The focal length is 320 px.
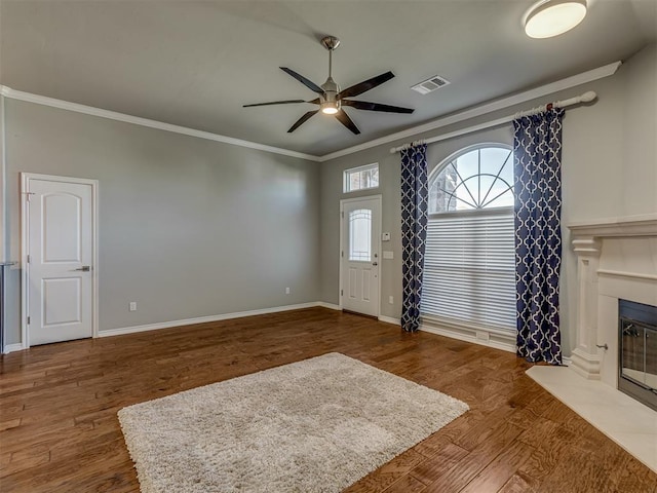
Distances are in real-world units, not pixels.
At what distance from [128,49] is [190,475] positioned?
3.63m

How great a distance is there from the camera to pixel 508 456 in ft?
6.66

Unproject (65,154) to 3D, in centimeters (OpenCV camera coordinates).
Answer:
(-354, -124, 424)

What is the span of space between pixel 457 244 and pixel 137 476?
4.25m

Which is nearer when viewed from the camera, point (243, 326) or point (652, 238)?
point (652, 238)

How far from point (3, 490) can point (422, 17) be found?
4.16 meters

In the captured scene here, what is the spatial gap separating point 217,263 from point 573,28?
213 inches

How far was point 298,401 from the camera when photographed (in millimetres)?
2701

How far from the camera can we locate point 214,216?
5.52 m

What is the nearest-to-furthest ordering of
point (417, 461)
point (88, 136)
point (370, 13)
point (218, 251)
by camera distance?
point (417, 461), point (370, 13), point (88, 136), point (218, 251)

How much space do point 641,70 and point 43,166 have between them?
6.74m

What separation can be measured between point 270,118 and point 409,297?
346cm

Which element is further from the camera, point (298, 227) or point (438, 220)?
point (298, 227)

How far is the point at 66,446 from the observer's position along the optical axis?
6.89ft

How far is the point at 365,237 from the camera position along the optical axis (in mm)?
5957

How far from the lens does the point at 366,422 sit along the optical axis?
2377mm

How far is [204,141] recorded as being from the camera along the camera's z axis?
17.7 feet

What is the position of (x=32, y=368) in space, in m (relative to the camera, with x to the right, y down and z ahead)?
(-3.18, 1.31, 3.39)

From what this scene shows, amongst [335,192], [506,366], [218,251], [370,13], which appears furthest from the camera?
[335,192]

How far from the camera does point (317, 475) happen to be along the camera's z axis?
6.02 feet

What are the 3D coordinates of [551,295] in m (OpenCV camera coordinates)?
(2.50, 0.55, 3.54)

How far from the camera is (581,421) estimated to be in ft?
7.93

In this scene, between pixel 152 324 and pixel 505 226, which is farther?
pixel 152 324
